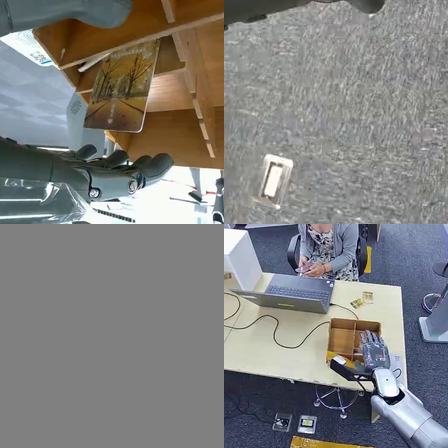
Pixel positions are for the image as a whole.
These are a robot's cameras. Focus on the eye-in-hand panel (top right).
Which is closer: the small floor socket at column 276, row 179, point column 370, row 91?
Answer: point column 370, row 91
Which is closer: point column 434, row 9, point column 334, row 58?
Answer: point column 434, row 9
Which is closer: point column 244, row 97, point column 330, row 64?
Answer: point column 330, row 64
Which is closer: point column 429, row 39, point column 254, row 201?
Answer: point column 429, row 39
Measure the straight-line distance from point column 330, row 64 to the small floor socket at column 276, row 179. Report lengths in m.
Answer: 0.310
